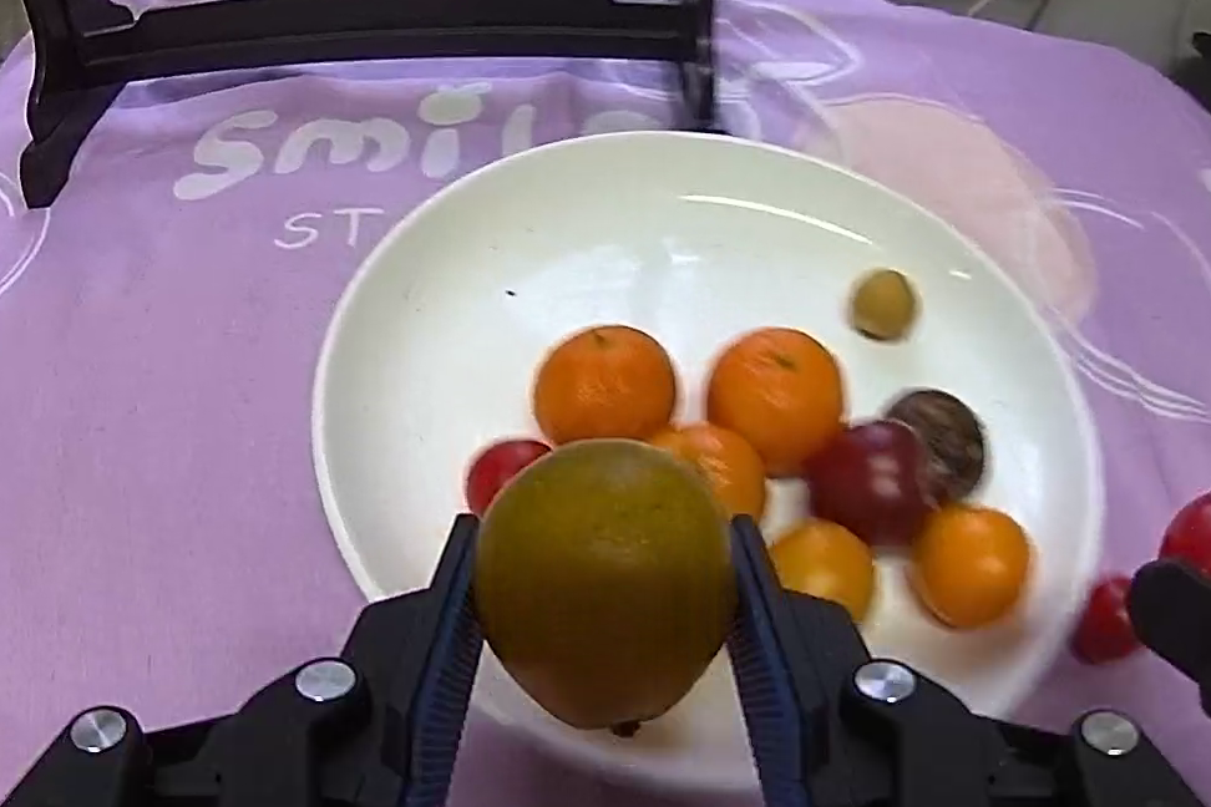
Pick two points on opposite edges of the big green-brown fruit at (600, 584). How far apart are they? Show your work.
Actual size ≈ 3.6 cm
Endpoints: (473, 597), (734, 572)
Size in the image = sqrt((734 - 473)^2 + (597 - 572)^2) = 262 px
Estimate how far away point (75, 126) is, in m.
0.333
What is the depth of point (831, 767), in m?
0.067
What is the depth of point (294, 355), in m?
0.258
